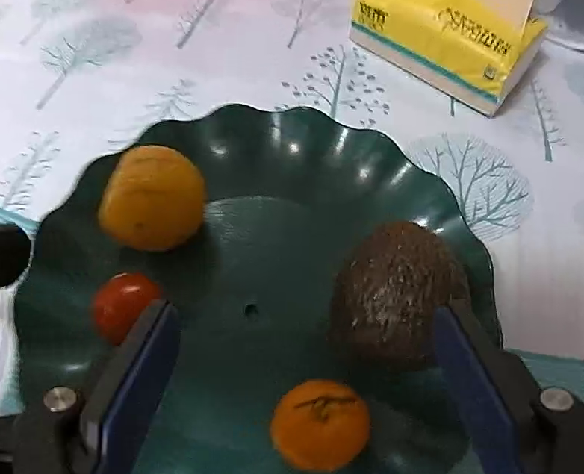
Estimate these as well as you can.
- Tell me how far into the scene point (359, 74) sits, measured from the camera. I need it in inches.
- 12.7 in
- Can you estimate how far point (264, 260) is from point (359, 74), in inches?
- 6.7 in
- Let me know the depth of point (125, 40). I need it in inches.
- 13.6 in
- I'd like the distance from the camera to point (86, 215). I need it in inches.
- 9.2 in
- How long would a straight line from point (406, 369) to point (119, 264) be, in inches?
- 6.1 in
- What's the straight distance from point (125, 40) over to point (185, 377), in inches?
- 11.2 in
